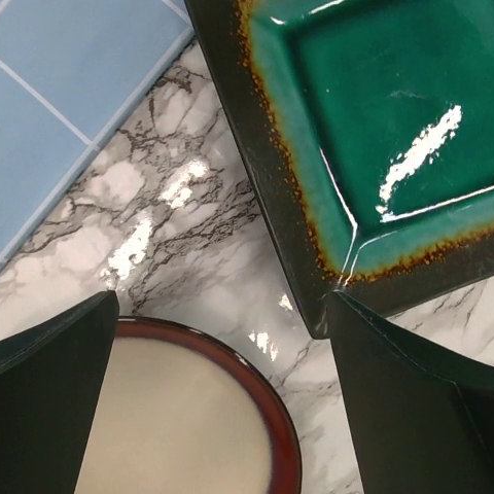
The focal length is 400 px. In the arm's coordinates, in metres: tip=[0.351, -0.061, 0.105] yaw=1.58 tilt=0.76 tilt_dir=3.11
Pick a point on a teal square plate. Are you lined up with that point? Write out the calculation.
Teal square plate: at (398, 124)
Where the gripper would land if lowered vertically: (221, 266)
Gap right in the picture ≈ 0.097 m
Gap up in the picture ≈ 0.081 m
Picture right, in the arm's axes = (cos(yaw), sin(yaw)) = (cos(1.58), sin(1.58)) = (-0.009, 1.000)
Picture up, in the arm's axes = (-sin(yaw), cos(yaw)) = (-1.000, -0.009)
Move = gap right × picture right + gap up × picture up = 0.097 × (-0.009, 1.000) + 0.081 × (-1.000, -0.009) = (-0.082, 0.096) m
New position = tip + move = (0.351, -0.061) + (-0.082, 0.096) = (0.269, 0.035) m
Length of the move = √((-0.082)² + 0.096²) = 0.126 m
Lined up (within 0.02 m)? 0.126 ≥ 0.02, so no
